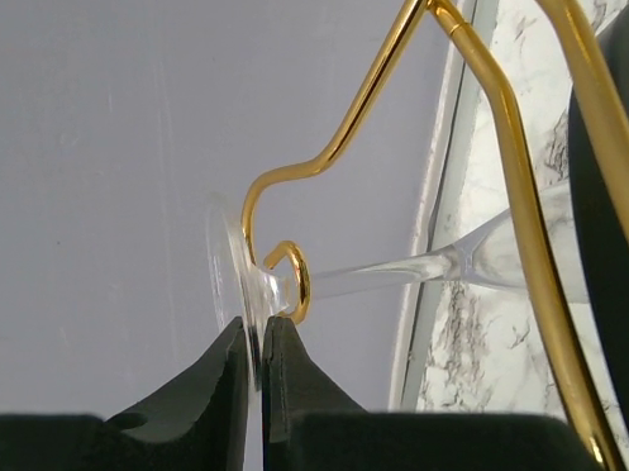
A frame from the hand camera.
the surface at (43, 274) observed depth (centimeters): 30.8
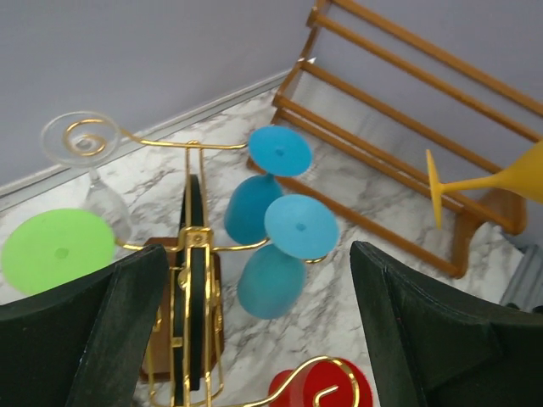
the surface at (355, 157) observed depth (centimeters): 77.8
